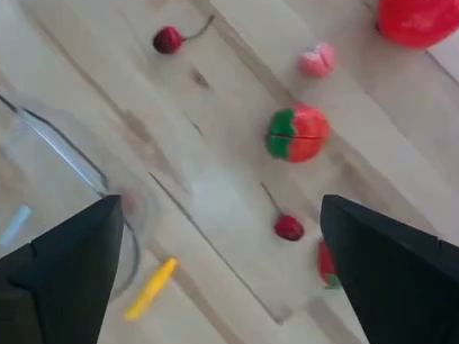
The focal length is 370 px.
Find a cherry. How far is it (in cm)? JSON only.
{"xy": [288, 226], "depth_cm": 28.6}
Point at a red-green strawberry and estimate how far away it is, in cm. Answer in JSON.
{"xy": [297, 133], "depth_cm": 25.7}
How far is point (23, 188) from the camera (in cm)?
32.9
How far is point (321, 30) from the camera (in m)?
0.292
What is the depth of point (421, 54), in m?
0.283
